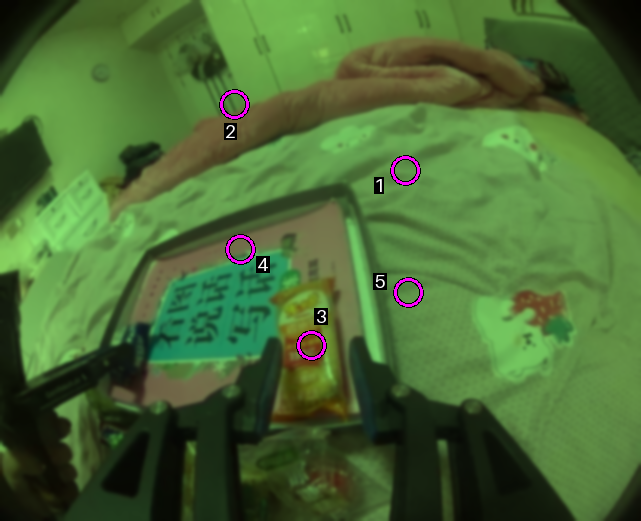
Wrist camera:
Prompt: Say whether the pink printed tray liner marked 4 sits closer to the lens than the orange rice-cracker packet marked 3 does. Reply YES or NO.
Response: NO

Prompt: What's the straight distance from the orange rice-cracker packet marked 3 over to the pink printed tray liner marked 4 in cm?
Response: 17.1 cm

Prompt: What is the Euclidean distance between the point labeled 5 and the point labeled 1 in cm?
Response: 15.2 cm

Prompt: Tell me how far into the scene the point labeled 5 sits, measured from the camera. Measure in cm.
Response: 17.2 cm

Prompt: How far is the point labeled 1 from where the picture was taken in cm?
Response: 24.3 cm

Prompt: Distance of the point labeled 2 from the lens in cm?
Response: 241.5 cm

